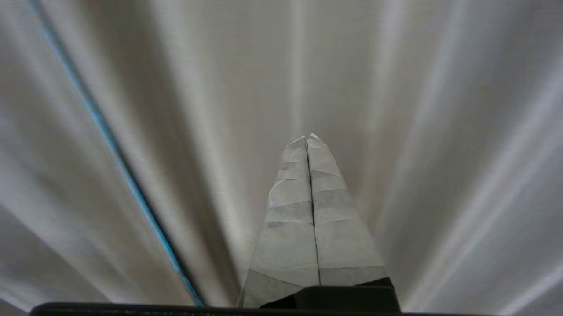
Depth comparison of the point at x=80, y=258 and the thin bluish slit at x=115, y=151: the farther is the point at x=80, y=258.
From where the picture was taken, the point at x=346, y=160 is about 39.3 cm away.
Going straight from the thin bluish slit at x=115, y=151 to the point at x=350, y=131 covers 30.0 cm.
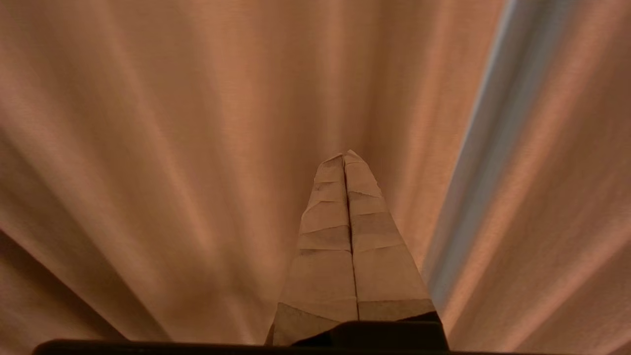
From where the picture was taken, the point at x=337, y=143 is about 33.7 cm away.
